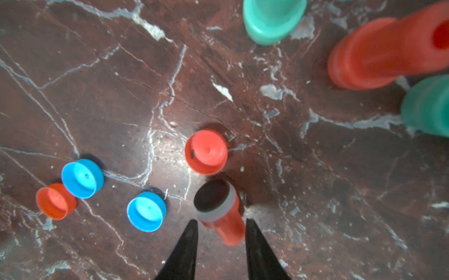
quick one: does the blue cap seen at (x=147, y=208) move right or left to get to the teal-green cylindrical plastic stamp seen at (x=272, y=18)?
Right.

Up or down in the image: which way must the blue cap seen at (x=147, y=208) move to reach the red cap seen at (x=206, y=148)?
Up.

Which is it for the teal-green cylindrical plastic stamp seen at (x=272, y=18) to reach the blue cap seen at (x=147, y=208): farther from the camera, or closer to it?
Farther.

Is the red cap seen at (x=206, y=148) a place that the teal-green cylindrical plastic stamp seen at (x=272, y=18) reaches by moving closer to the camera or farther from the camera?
Farther.

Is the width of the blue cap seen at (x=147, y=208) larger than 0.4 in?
Yes.

